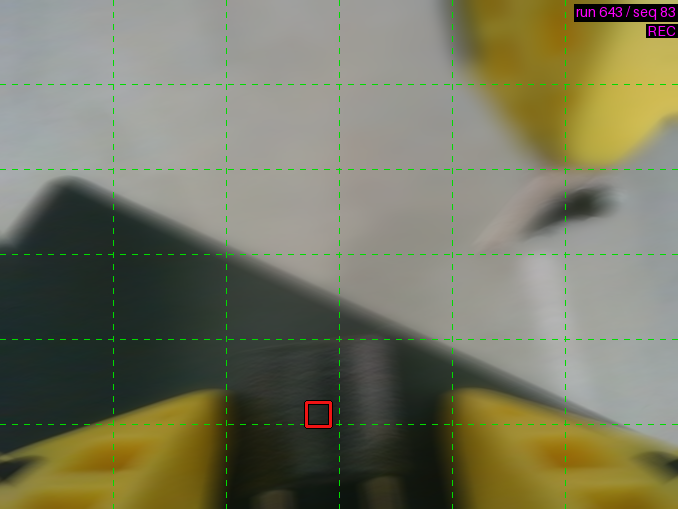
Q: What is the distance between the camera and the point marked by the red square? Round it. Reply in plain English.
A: 8 centimeters or so.
